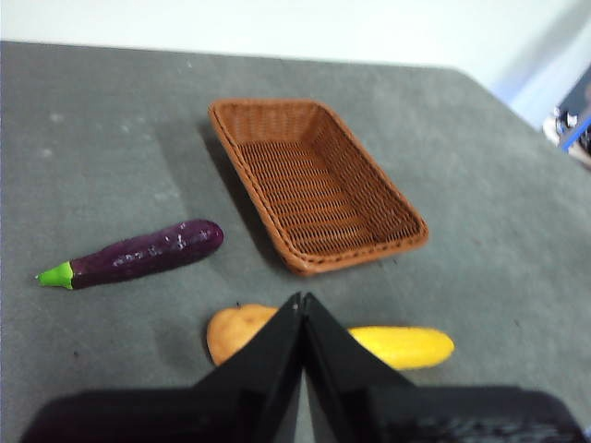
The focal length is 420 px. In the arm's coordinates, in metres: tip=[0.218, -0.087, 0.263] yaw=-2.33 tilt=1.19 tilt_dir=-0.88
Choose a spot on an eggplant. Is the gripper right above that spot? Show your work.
Eggplant: at (139, 254)
Going straight down, the gripper lands: below the image
Gap right in the image ≈ -0.098 m
Gap up in the image ≈ 0.191 m
Image right, in the arm's axes = (cos(yaw), sin(yaw)) = (cos(-2.33), sin(-2.33)) = (-0.688, -0.725)
Image up, in the arm's axes = (-sin(yaw), cos(yaw)) = (0.725, -0.688)
Move = gap right * image right + gap up * image up = -0.098 * (-0.688, -0.725) + 0.191 * (0.725, -0.688) = (0.206, -0.060) m
New position = tip + move = (0.218, -0.087) + (0.206, -0.060) = (0.424, -0.147) m
Distance to move = sqrt(0.206^2 + (-0.060)^2) = 0.215 m
Lined up (within 0.02 m)? 0.215 >= 0.02, so no
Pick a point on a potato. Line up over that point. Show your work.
Potato: at (238, 330)
Going straight down, the gripper lands: below the image
Gap right in the image ≈ 0.002 m
Gap up in the image ≈ 0.116 m
Image right, in the arm's axes = (cos(yaw), sin(yaw)) = (cos(-2.33), sin(-2.33)) = (-0.688, -0.725)
Image up, in the arm's axes = (-sin(yaw), cos(yaw)) = (0.725, -0.688)
Move = gap right * image right + gap up * image up = 0.002 * (-0.688, -0.725) + 0.116 * (0.725, -0.688) = (0.083, -0.081) m
New position = tip + move = (0.218, -0.087) + (0.083, -0.081) = (0.301, -0.168) m
Distance to move = sqrt(0.083^2 + (-0.081)^2) = 0.116 m
Lined up to begin with (within 0.02 m)? 0.116 >= 0.02, so no
